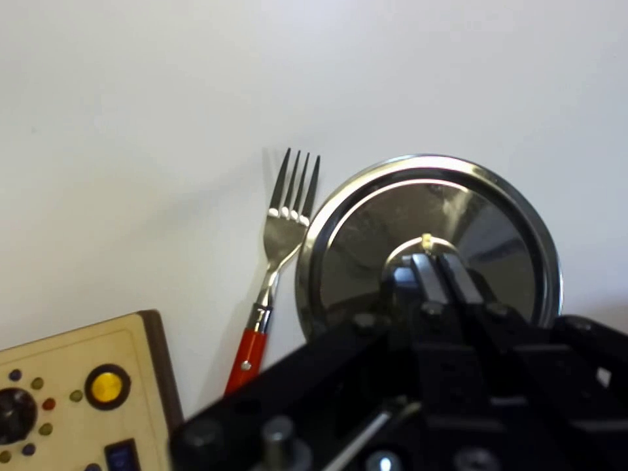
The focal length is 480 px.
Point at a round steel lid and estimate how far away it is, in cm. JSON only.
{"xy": [431, 195], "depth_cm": 19.1}
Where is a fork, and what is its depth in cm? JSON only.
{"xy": [288, 221], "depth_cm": 29.6}
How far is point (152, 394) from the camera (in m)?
0.25
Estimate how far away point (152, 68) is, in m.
0.31
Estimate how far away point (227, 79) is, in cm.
31.2
